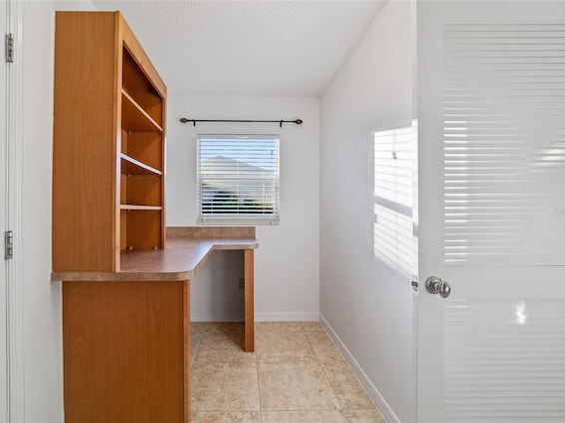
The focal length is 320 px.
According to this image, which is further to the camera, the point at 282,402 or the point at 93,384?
the point at 282,402

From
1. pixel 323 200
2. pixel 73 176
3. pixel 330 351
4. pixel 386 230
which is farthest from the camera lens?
pixel 323 200

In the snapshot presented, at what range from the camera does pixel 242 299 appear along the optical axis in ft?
11.3

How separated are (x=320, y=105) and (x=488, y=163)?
2.54 meters

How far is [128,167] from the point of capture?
2.15m

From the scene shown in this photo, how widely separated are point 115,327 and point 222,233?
191cm

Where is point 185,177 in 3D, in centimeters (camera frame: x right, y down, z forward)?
(-104, -37, 336)

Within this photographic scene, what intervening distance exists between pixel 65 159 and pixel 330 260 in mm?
2338

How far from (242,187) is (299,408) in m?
2.15

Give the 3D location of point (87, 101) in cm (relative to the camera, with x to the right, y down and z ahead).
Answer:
(-83, -46, 132)

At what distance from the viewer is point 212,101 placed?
336 centimetres

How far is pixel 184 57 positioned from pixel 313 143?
5.14ft

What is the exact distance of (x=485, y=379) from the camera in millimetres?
1102

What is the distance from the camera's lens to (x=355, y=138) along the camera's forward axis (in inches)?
93.4

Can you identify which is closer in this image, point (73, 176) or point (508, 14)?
point (508, 14)

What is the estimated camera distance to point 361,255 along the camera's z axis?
7.41 feet

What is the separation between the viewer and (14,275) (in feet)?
3.59

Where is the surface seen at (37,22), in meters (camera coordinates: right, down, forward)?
(-0.95, -0.73, 1.20)

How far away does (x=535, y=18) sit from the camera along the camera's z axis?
1075 millimetres

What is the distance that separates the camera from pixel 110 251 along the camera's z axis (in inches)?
52.2

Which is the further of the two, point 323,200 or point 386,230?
point 323,200

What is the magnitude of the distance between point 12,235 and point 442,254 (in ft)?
4.88

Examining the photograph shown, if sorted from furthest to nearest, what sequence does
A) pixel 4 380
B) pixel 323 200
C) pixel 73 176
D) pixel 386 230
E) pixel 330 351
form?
pixel 323 200 > pixel 330 351 > pixel 386 230 > pixel 73 176 > pixel 4 380
